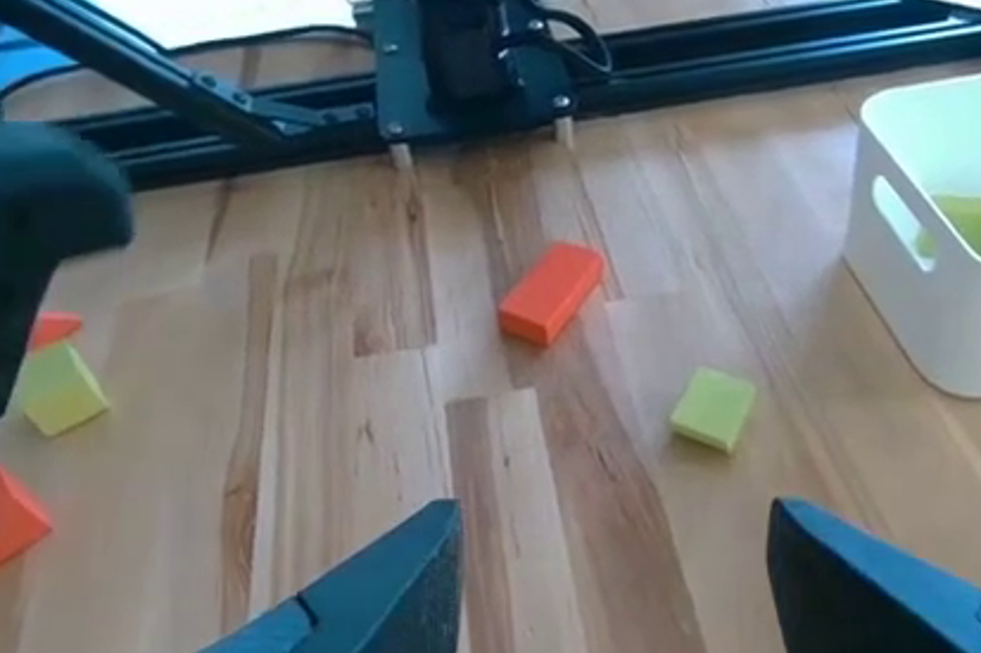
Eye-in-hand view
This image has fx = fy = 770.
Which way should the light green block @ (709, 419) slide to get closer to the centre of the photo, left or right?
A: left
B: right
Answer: A
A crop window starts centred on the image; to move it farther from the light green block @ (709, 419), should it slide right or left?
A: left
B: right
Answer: A
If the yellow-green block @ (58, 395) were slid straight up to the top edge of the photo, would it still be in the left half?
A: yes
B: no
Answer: A
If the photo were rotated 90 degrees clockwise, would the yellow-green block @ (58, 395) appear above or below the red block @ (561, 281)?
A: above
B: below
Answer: A
